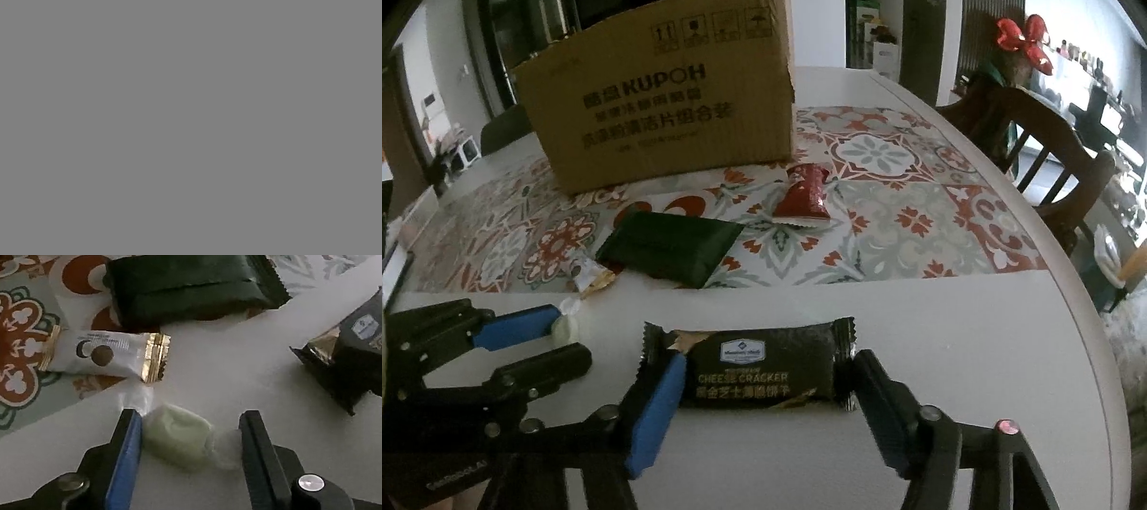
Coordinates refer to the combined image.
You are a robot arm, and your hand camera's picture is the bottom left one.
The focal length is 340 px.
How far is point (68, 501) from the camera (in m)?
0.067
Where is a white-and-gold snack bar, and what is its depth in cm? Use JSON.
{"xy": [106, 352], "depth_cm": 13.9}
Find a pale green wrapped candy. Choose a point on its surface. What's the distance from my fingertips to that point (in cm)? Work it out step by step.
Where the fingertips would meet: pixel (189, 422), depth: about 13.1 cm
Pale green wrapped candy: pixel (176, 437), depth: about 11.6 cm
Ahead = object depth - fingertip depth = 11.6 - 13.1 = -1.5 cm
Right of the fingertips: about -0.4 cm
Down from the fingertips: about 0.2 cm
Total distance = sqrt(ahead^2 + right^2 + down^2) = sqrt((-1.5)^2 + (-0.4)^2 + 0.2^2) = 1.6 cm
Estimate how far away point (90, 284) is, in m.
0.180
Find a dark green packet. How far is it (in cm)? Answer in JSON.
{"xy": [194, 285], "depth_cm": 16.9}
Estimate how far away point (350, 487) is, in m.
0.116
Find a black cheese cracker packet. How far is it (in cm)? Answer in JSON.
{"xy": [376, 329], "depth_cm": 15.0}
